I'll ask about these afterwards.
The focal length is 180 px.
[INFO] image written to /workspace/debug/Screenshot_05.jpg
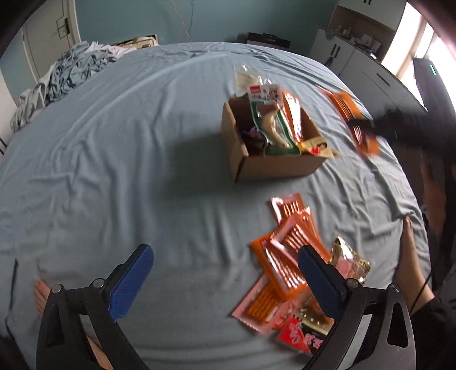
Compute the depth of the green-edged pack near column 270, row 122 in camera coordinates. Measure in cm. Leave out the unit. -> 27.5
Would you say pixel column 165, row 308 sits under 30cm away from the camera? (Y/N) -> Y
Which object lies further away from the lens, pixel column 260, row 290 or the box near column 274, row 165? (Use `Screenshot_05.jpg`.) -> box near column 274, row 165
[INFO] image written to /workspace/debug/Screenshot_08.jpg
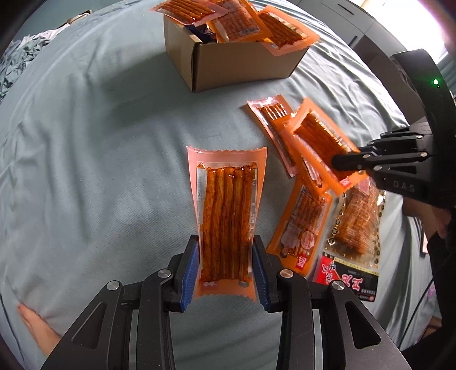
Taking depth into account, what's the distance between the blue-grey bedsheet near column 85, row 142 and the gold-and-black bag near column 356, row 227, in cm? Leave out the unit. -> 36.8
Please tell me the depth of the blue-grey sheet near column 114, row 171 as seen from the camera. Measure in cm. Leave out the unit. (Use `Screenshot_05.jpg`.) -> 28.9
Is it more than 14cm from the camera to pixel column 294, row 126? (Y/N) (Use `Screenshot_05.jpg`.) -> Y
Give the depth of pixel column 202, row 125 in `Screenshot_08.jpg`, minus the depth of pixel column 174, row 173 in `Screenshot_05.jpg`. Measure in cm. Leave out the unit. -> -11.4
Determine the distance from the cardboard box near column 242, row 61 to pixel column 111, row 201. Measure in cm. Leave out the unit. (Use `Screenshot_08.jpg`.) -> 22.0
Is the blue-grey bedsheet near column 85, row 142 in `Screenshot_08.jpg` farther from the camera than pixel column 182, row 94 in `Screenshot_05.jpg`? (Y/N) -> N
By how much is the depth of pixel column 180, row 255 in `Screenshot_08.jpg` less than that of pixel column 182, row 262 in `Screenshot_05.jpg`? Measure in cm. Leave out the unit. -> 14.4
